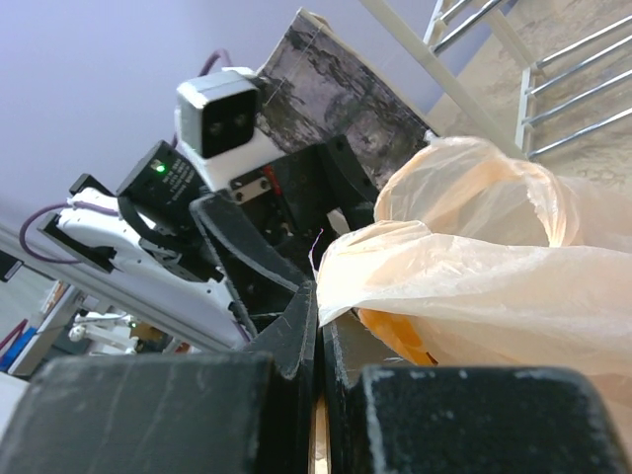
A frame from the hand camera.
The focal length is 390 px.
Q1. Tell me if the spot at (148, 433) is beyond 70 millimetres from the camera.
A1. no

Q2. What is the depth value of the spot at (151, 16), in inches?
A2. 25.2 inches

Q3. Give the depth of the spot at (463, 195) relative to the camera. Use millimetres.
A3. 165 millimetres

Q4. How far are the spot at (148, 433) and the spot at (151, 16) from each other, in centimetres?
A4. 77.5 centimetres

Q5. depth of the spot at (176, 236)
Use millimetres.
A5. 343 millimetres

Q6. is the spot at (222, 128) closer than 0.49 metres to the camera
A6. yes

